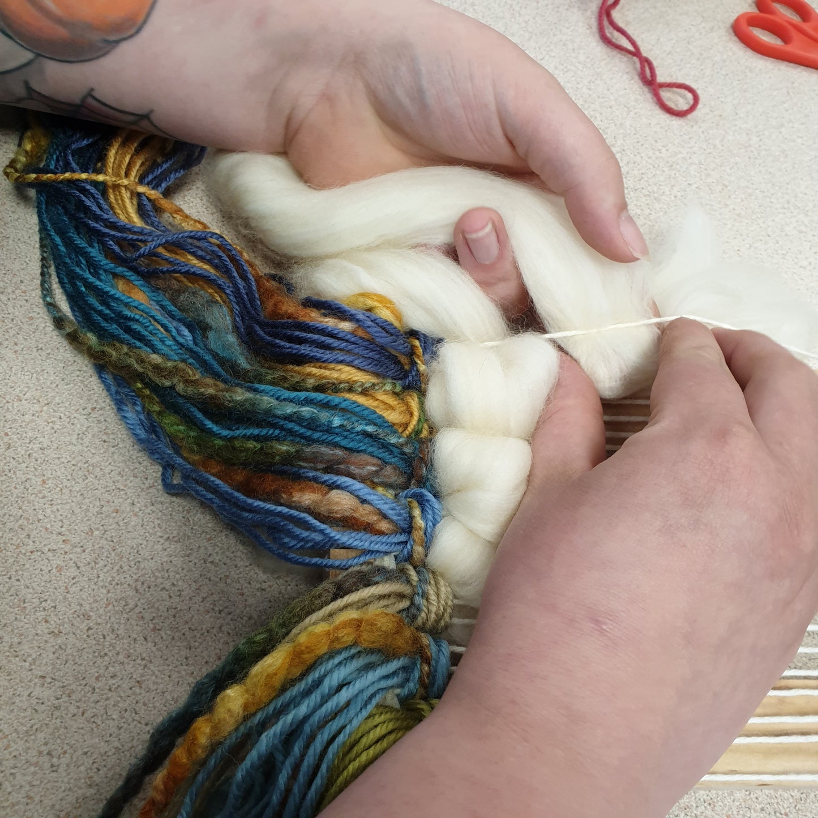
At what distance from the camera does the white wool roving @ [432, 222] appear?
Approx. 29.2 cm.

